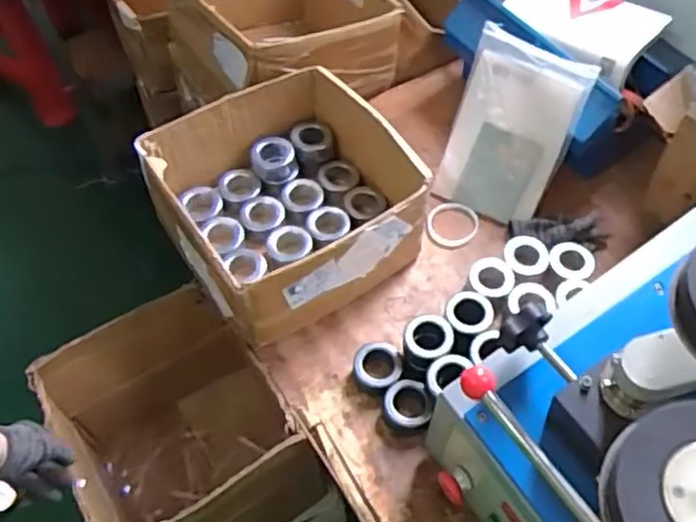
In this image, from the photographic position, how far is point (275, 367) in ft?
3.14

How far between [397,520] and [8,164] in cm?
164.5

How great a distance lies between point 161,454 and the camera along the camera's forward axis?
46.00 inches

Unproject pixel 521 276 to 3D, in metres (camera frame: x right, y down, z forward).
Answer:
(0.262, 0.024, 0.992)

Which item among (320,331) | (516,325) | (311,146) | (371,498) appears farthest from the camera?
(311,146)

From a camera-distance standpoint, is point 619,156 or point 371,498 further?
point 619,156

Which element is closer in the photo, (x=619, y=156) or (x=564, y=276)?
(x=564, y=276)

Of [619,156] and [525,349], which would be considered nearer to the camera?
[525,349]

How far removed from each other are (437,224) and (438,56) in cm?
36.7

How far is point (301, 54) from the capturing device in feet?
3.48

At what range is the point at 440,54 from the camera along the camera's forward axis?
1265 mm

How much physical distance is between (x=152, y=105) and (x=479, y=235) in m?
0.82

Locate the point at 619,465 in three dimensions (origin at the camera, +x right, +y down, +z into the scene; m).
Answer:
(0.196, 0.147, 0.470)

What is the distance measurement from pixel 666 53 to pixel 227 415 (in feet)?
3.18

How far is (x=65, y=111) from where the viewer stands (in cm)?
199.1

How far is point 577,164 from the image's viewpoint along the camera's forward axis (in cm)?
120.0

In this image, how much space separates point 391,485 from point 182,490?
42.8cm

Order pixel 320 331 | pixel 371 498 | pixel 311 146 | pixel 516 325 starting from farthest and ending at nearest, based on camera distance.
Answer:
pixel 311 146
pixel 320 331
pixel 371 498
pixel 516 325

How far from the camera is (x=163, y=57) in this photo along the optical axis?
1375 millimetres

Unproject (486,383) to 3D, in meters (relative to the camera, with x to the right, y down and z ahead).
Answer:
(0.125, 0.110, 0.591)

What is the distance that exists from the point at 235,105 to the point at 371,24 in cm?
27.6

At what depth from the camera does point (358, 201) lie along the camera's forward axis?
108.3cm

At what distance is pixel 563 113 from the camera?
100.2 cm
